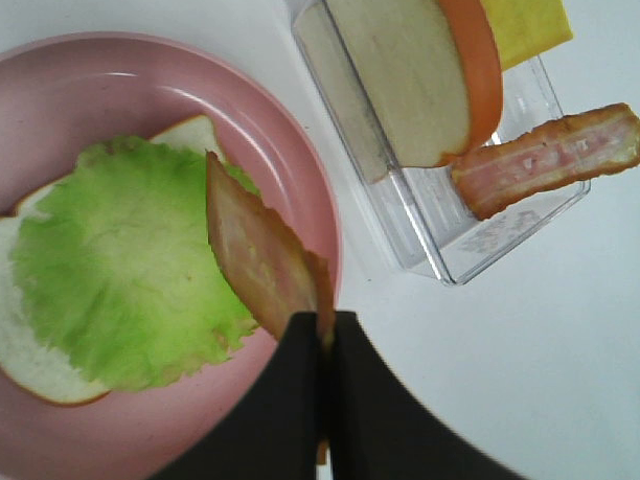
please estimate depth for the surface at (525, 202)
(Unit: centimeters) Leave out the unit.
36.6

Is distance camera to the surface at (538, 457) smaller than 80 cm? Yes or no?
Yes

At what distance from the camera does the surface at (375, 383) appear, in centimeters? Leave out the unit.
8.7

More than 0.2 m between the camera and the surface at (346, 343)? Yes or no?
No

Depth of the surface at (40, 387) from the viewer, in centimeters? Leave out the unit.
22.9

